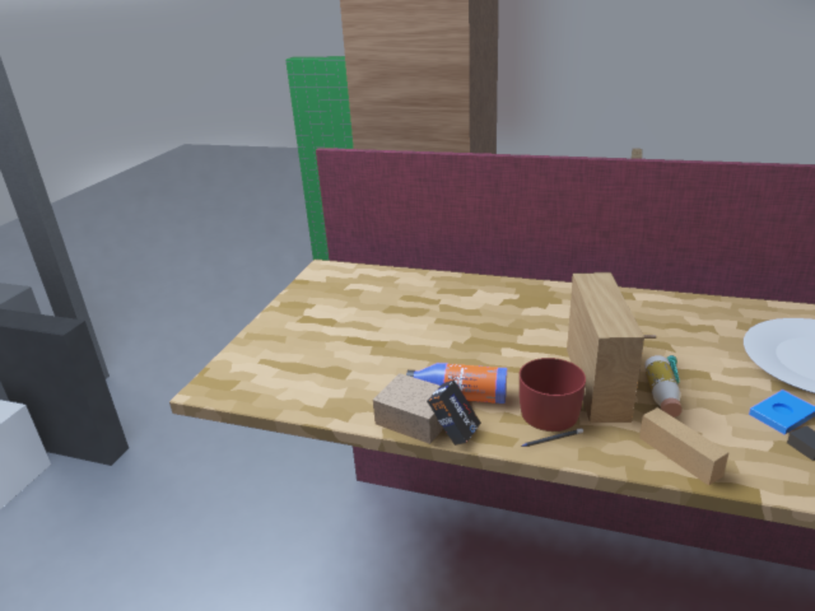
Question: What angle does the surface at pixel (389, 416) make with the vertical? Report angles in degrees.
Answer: roughly 0 degrees

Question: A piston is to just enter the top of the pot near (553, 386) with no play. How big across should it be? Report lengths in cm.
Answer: roughly 10.1 cm

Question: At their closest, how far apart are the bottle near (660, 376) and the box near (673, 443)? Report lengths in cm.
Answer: roughly 3.1 cm

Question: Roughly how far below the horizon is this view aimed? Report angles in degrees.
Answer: roughly 29 degrees

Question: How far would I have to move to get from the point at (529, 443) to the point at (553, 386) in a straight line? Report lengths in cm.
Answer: roughly 13.9 cm

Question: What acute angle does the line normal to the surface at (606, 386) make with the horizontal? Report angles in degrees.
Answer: roughly 0 degrees

